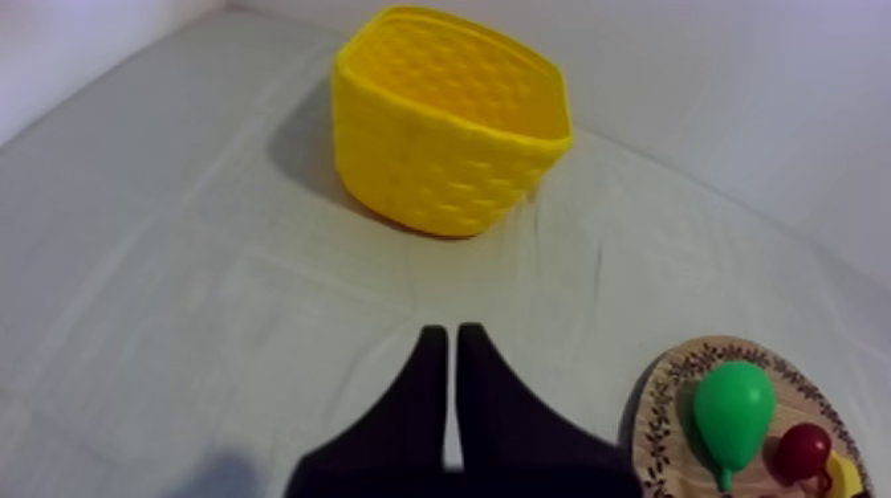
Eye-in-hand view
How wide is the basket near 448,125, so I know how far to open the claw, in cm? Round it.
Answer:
18 cm
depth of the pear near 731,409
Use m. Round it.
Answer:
0.32 m
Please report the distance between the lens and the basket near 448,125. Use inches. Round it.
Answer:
13 in
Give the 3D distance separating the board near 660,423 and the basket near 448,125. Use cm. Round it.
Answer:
27 cm
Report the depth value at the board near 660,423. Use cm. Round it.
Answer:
35 cm
